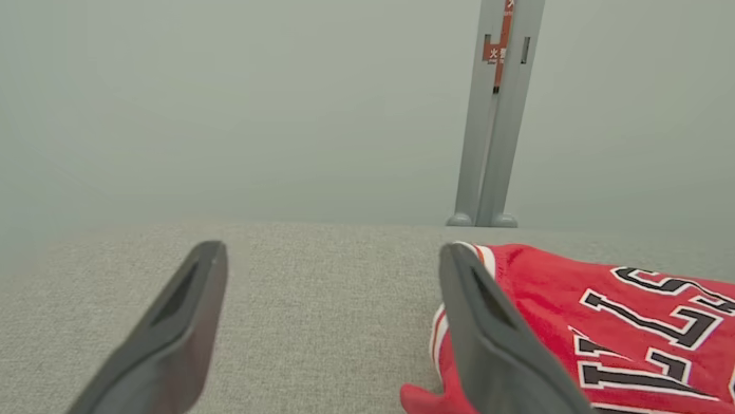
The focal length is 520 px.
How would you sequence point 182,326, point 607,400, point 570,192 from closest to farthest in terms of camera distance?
point 182,326
point 607,400
point 570,192

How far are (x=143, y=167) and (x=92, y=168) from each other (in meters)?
0.079

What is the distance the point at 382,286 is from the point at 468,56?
44.9cm

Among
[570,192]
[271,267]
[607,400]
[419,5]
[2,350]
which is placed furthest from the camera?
[570,192]

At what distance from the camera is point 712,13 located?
2.326 feet

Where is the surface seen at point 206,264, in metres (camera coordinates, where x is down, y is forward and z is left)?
(0.011, 0.093, 0.030)

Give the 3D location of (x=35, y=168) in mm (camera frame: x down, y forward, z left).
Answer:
(-61, 740, 509)

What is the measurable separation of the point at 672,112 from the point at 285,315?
0.674m

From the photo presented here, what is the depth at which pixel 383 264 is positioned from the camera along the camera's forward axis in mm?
405

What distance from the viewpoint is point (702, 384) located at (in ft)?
0.868

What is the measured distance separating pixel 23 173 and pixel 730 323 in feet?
2.830

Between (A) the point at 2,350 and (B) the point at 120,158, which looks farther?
(B) the point at 120,158

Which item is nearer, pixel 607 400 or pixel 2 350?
pixel 607 400

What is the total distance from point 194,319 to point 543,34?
2.379 ft

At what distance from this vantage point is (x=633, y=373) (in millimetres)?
250

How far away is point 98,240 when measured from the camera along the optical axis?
0.444 m

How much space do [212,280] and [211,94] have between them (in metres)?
0.675

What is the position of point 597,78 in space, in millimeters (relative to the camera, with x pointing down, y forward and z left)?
(-174, 738, -311)

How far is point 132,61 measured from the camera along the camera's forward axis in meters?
0.689

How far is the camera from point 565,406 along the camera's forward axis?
7.0 centimetres

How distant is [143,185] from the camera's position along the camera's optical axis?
0.764 meters

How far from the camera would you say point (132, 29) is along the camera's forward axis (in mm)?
672

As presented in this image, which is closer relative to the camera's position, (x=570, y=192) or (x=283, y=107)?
(x=283, y=107)
